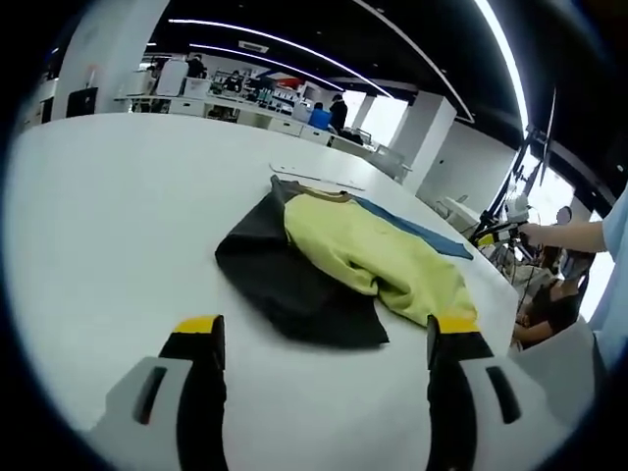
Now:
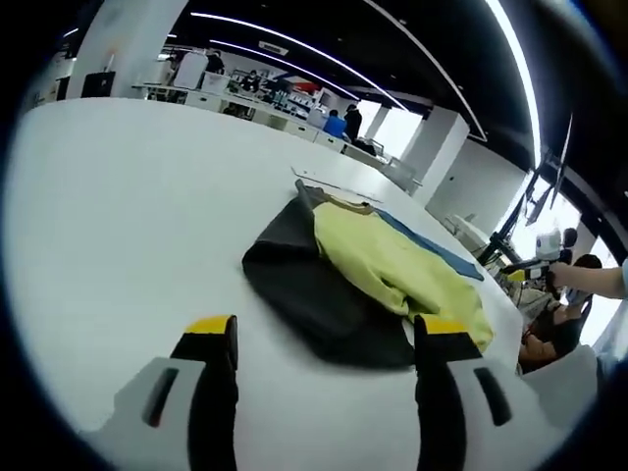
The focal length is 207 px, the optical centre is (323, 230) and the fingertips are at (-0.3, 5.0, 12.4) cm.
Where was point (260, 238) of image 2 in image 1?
[232, 231]
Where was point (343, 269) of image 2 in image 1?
[310, 255]
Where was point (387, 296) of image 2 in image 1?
[351, 277]
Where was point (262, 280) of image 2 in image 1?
[233, 270]
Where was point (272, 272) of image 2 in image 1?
[243, 262]
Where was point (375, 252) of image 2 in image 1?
[345, 237]
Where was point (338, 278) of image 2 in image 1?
[305, 263]
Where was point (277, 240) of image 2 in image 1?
[248, 233]
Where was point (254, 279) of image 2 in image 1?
[226, 270]
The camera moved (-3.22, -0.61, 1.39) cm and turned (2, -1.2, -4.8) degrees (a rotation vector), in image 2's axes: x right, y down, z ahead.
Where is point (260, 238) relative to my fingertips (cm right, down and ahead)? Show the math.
Same point in image 1: (232, 231)
Lens distortion: too large to triangulate
Estimated depth ≈ 19.5 cm
Right of the camera ≈ -6.1 cm
Down from the camera ≈ 0.7 cm
Offset = (right, down, depth) − fingertips = (-6.1, 0.7, 19.5) − (-0.3, 5.0, 12.4) = (-5.8, -4.3, 7.1) cm
Between the fingers? no
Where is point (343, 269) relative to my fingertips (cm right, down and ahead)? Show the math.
Same point in image 1: (310, 255)
Lens distortion: small
With the camera's turn undone = (310, 255) rotated by (-2, 1.2, 4.8) degrees = (312, 261)
Shift in x = 312 − 343 = -31 px
Pixels from centre = 312 − 323 = -11 px
Depth = (focal length × move right − pixels from centre × move ahead) / shift = (207 × (-3.22) − (-11) × 1.39) / (-31) = (-666.54 − (-15.29)) / (-31) = -651.25 / (-31) = 21.0 cm
Right of the camera = (x − centre x) × depth / focal length = (343 − 323) × 21.0 / 207 = 2.0 cm
Down from the camera = (y − centre y) × depth / focal length = (269 − 230) × 21.0 / 207 = 4.0 cm
Offset = (right, down, depth) − fingertips = (2.0, 4.0, 21.0) − (-0.3, 5.0, 12.4) = (2.3, -1.0, 8.6) cm
Between the fingers? no
